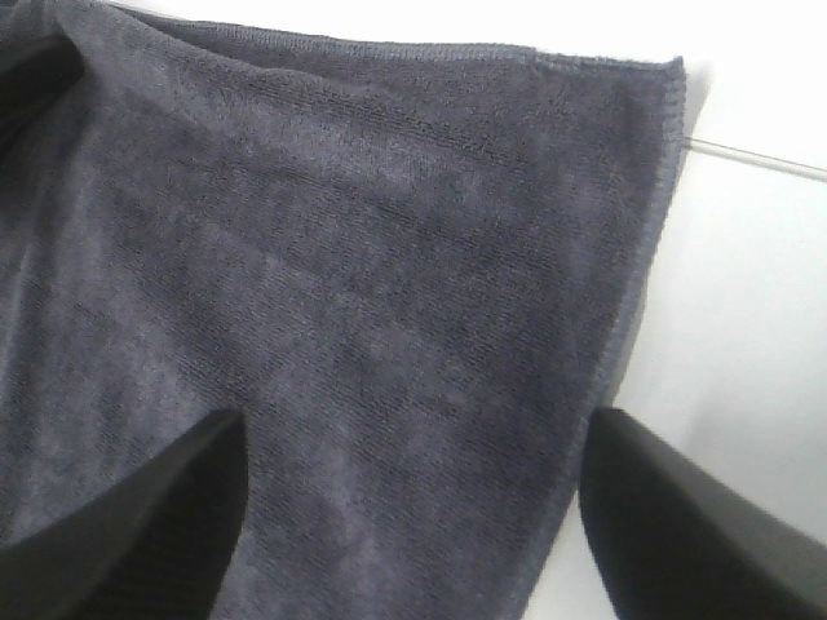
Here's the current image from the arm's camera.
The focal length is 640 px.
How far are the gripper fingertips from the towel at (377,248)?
The towel at (377,248) is 9.2 centimetres away.

